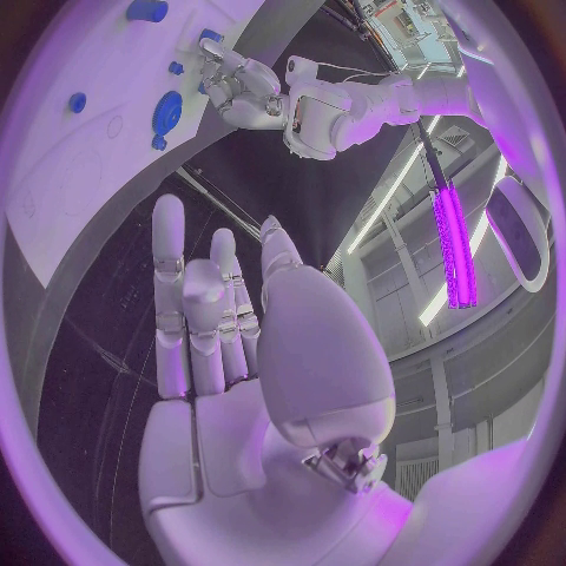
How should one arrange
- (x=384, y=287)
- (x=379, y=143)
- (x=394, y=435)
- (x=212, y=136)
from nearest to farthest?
(x=212, y=136)
(x=379, y=143)
(x=394, y=435)
(x=384, y=287)

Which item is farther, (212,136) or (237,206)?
(237,206)

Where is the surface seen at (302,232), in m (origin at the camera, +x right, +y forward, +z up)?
(0.205, 1.283, 0.327)

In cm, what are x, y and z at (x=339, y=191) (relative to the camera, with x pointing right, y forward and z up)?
(49.8, 115.7, 59.0)

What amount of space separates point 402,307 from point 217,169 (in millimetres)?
2874

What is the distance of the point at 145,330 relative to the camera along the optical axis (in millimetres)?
547

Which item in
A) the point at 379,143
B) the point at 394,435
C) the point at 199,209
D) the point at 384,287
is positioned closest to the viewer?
the point at 199,209

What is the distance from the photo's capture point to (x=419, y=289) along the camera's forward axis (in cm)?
159.3

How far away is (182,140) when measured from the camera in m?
0.257

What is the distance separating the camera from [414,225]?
2249 millimetres

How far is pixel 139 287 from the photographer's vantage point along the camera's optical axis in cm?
56.4

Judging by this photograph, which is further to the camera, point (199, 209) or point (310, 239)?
point (310, 239)

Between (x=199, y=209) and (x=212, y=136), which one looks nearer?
(x=212, y=136)

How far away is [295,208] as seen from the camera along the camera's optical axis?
117.0 centimetres

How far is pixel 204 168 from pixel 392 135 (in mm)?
1558

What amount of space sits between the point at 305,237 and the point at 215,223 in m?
0.758

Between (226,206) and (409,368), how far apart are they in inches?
87.63

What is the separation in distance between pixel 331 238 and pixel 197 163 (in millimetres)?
1176

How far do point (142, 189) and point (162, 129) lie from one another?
107mm

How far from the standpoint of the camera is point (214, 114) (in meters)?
0.318

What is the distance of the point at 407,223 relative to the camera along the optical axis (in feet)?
7.633

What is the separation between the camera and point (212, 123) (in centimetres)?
34.8

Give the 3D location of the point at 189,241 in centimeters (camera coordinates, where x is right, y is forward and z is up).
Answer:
(-44.9, 72.5, 16.7)
